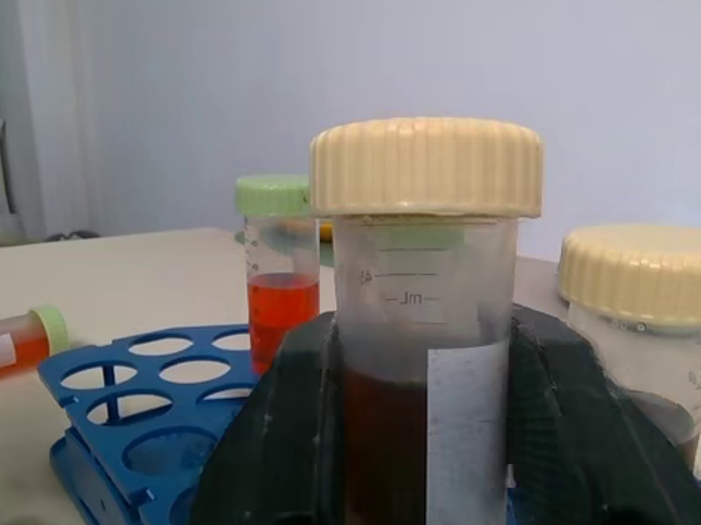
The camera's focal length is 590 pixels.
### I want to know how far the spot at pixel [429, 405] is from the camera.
7.6 cm

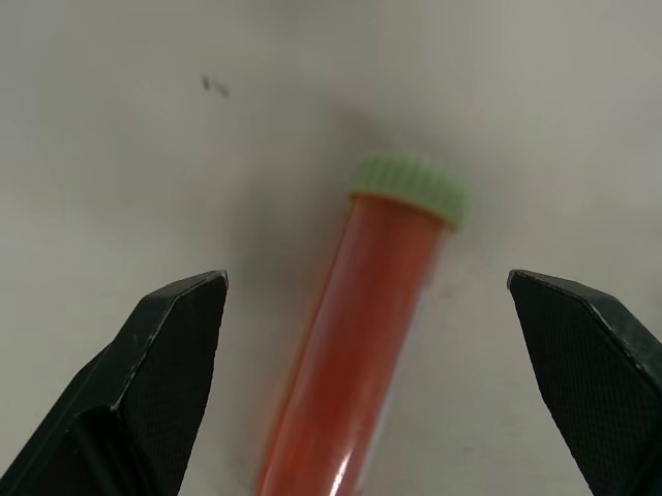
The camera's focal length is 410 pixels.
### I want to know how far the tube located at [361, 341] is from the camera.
11.7 cm

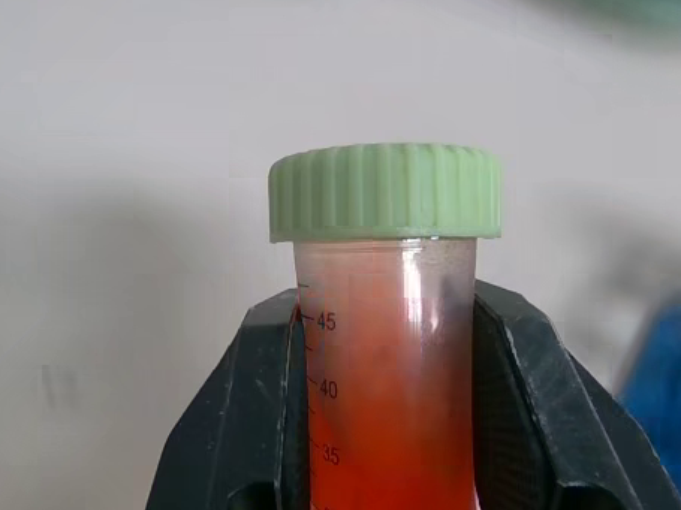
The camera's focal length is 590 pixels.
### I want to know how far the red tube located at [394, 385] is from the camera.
8.0 cm

